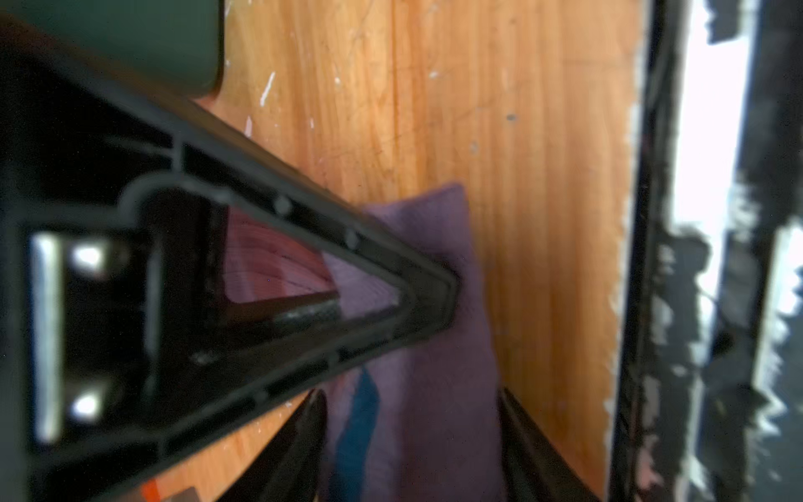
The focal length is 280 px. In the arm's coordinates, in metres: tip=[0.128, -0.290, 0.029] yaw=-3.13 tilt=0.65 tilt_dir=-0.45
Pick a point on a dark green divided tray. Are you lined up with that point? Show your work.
Dark green divided tray: at (130, 42)
Where the gripper would land if it went straight down: (405, 404)
Error right in the picture: about -0.132 m
Error up in the picture: about 0.125 m
Picture right, in the arm's axes = (cos(yaw), sin(yaw)) = (cos(-3.13), sin(-3.13)) = (-1.000, -0.012)
Picture up, in the arm's axes = (-sin(yaw), cos(yaw)) = (0.012, -1.000)
Move = error right * picture right + error up * picture up = -0.132 * (-1.000, -0.012) + 0.125 * (0.012, -1.000) = (0.134, -0.123) m
New position = tip + move = (0.128, -0.290) + (0.134, -0.123) = (0.262, -0.413) m
Distance to move = sqrt(0.134^2 + (-0.123)^2) = 0.182 m
Lined up (within 0.02 m)? 0.182 >= 0.02, so no
